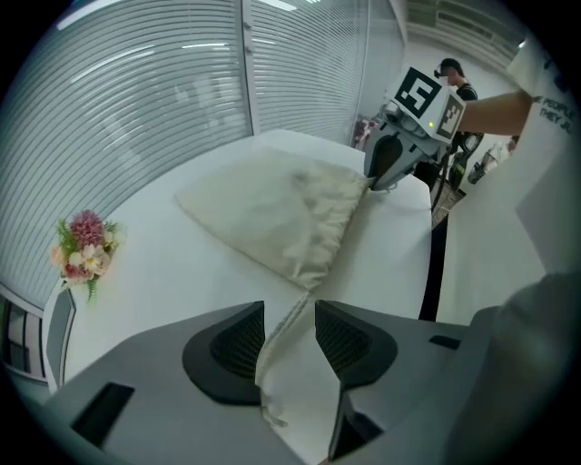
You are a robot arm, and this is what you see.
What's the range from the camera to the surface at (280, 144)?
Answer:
Estimated at 37.4 cm.
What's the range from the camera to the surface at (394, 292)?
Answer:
Estimated at 12.2 cm.
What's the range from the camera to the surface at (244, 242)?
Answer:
Estimated at 16.1 cm.
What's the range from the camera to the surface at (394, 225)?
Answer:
Estimated at 18.2 cm.
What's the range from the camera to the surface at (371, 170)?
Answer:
Estimated at 20.3 cm.
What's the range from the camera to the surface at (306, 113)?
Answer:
Estimated at 58.3 cm.
